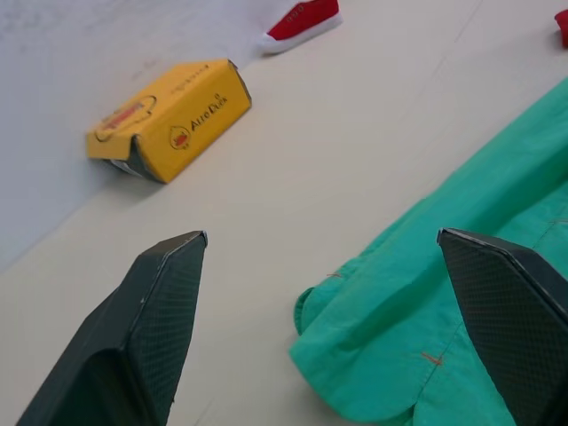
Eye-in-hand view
is point <67, 59> further away than 30 in from cam
Return JSON.
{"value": false}

In the actual world, point <525, 159> is how far from point <395, 292>? [inches] Return JSON.
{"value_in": 5.2}

Which has the larger depth value, point <437, 351> or point <190, 19>? Return JSON.
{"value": "point <190, 19>"}

Out of point <486, 339> and point <236, 87>, which one is the farther away? Return JSON.
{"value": "point <236, 87>"}

depth from camera for point <525, 159>
[inches] Return JSON.
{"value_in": 8.7}

Is the separation between point <395, 292> and the camera under 14 in? Return JSON.
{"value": true}

